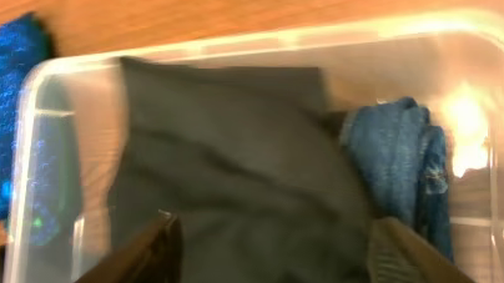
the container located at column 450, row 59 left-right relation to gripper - right
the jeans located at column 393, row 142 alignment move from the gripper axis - right: 0.06 meters and down: 0.04 meters
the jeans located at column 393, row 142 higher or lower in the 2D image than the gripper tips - higher
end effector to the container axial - 0.07 meters
